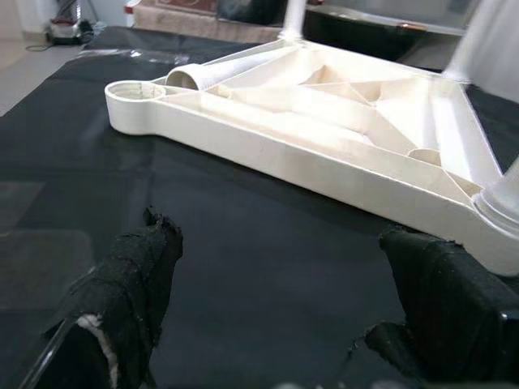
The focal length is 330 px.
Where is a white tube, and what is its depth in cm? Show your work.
Location: (293, 22)
Edges: (284, 18), (304, 21)
Span in the image = √((304 - 284)² + (21 - 18)²) = 20 px
Actual span ≈ 3.7 cm
Distance from the camera = focal length × actual span / span in the image = 330 × 3.7 / 20 = 61.0 cm
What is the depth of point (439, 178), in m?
0.247
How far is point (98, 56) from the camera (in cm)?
47.6
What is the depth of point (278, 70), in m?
0.463
